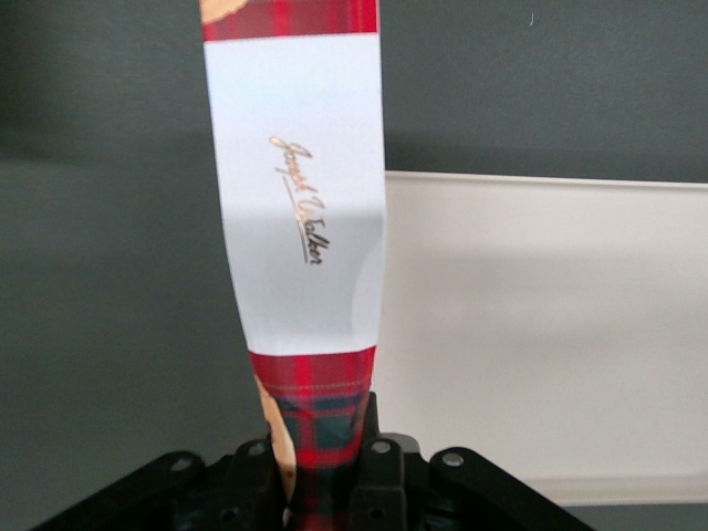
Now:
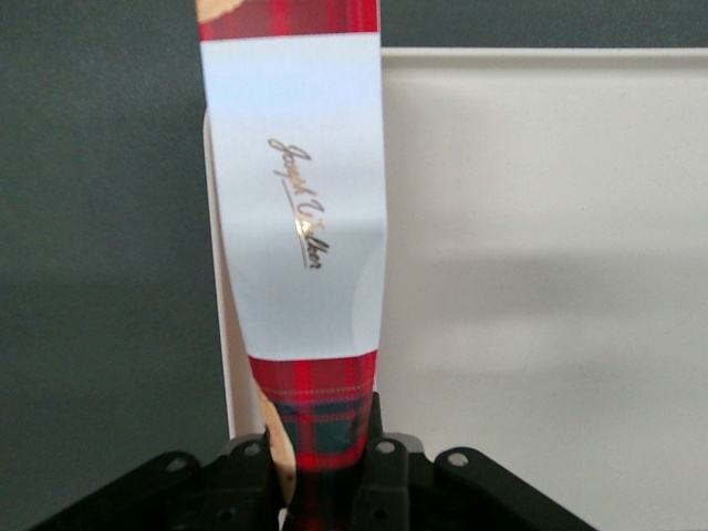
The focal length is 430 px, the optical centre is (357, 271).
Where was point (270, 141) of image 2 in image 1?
moved
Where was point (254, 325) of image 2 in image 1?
moved
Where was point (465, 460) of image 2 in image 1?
on the gripper
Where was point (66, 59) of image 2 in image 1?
[208, 166]
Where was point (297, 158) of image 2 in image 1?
moved
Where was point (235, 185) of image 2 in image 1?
moved
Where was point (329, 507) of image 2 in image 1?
moved
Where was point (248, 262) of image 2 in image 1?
moved
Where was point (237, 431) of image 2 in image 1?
hidden
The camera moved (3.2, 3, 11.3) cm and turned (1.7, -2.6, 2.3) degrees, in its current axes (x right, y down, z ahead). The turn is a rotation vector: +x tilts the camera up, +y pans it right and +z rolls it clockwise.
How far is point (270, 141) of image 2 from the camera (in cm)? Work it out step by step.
In image 1: it moved, so can't triangulate
Estimated depth ≈ 9.6 cm
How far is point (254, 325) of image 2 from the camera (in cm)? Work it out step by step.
In image 1: it moved, so can't triangulate
Estimated depth ≈ 10.8 cm
